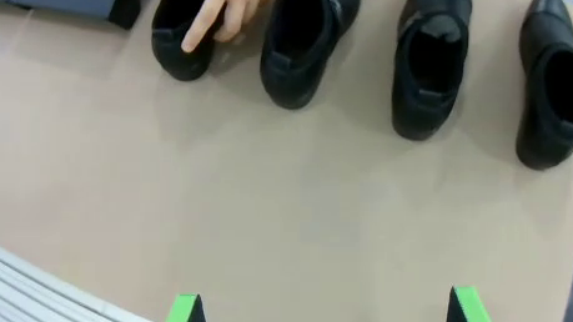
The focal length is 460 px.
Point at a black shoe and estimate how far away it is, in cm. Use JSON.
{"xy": [315, 9], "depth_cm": 53.0}
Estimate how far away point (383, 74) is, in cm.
56.3
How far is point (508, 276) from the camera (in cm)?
49.2
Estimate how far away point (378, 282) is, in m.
0.498
